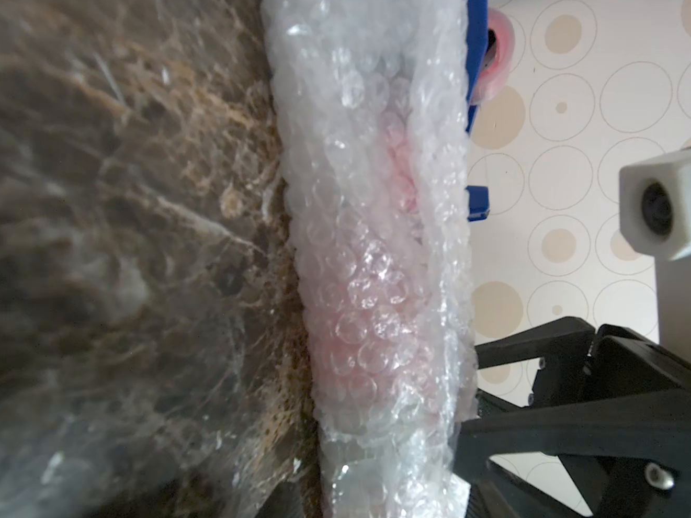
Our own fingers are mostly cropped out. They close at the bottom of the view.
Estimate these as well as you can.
[request] To have my jaws aim straight at the wine bottle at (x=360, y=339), which way in my camera view: up or down?
[reply] It's up.
[request] How far does the arm still need to advance before the fingertips are even with the wine bottle?
[reply] Approx. 3.0 centimetres.
[request] For the wine bottle, what's the left/right correction for the gripper?
[reply] I'd say 0.6 centimetres left.
